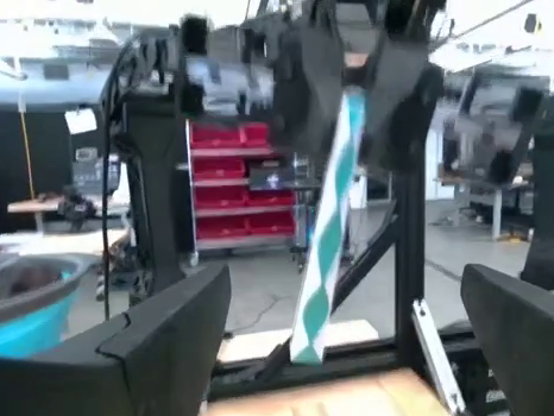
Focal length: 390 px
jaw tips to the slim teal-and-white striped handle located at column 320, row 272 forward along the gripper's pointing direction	3 cm
